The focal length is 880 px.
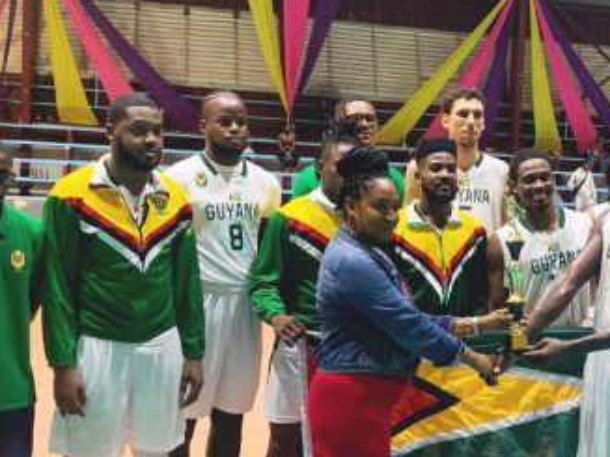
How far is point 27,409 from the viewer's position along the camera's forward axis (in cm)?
386

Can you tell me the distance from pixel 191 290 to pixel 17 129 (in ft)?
50.6

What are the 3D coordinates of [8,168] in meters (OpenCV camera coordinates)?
(-1.18, -0.24, 3.71)

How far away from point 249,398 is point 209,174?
115cm

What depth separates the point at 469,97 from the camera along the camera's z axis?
4944 mm

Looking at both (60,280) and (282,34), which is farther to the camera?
(282,34)

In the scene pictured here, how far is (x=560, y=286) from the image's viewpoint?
13.0 feet

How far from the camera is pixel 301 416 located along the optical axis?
4358 mm

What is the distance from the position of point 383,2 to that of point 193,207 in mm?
16662

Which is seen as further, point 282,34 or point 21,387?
point 282,34

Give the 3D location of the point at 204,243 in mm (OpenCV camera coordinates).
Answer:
(-497, 76, 4525)

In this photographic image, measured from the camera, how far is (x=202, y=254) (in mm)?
4533

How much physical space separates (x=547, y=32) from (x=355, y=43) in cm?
429

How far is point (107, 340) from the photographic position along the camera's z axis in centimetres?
385

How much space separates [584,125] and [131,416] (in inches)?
626

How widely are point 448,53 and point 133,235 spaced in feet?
57.3

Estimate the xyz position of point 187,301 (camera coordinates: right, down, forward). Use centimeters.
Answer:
(-52, 33, 405)

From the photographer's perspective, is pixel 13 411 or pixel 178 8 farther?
pixel 178 8

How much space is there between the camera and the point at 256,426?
716 centimetres

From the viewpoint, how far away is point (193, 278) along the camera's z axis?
405 centimetres

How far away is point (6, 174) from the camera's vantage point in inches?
147
